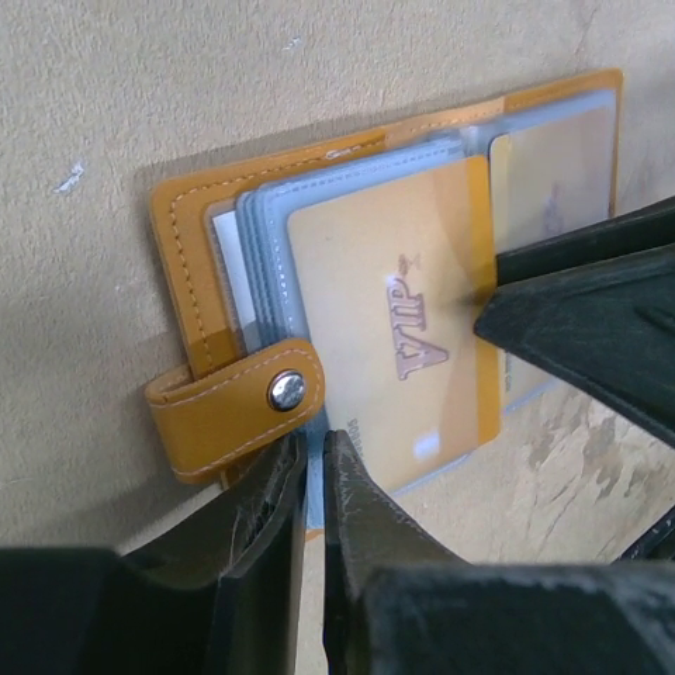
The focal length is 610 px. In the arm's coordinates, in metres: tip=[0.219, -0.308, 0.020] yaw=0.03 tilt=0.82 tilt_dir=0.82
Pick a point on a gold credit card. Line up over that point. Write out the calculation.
Gold credit card: at (393, 245)
Spot straight below the gripper: (288, 428)
Gap right in the picture ≈ 0.018 m
Gap up in the picture ≈ 0.047 m
Picture right, in the arm's axes = (cos(yaw), sin(yaw)) = (cos(0.03), sin(0.03)) = (1.000, 0.030)
Picture up, in the arm's axes = (-sin(yaw), cos(yaw)) = (-0.030, 1.000)
Move = gap right × picture right + gap up × picture up = 0.018 × (1.000, 0.030) + 0.047 × (-0.030, 1.000) = (0.017, 0.048) m
New position = tip + move = (0.219, -0.308) + (0.017, 0.048) = (0.236, -0.260) m
Length of the move = √(0.017² + 0.048²) = 0.051 m
Lined up before the move (within 0.02 m)? 0.051 ≥ 0.02, so no
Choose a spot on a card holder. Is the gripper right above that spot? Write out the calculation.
Card holder: at (215, 428)
Spot straight below the gripper: (288, 428)
Gap right in the picture ≈ -0.028 m
Gap up in the picture ≈ 0.014 m
Picture right, in the arm's axes = (cos(yaw), sin(yaw)) = (cos(0.03), sin(0.03)) = (1.000, 0.030)
Picture up, in the arm's axes = (-sin(yaw), cos(yaw)) = (-0.030, 1.000)
Move = gap right × picture right + gap up × picture up = -0.028 × (1.000, 0.030) + 0.014 × (-0.030, 1.000) = (-0.028, 0.013) m
New position = tip + move = (0.219, -0.308) + (-0.028, 0.013) = (0.191, -0.295) m
Length of the move = √((-0.028)² + 0.013²) = 0.031 m
Lined up (within 0.02 m)? 0.031 ≥ 0.02, so no
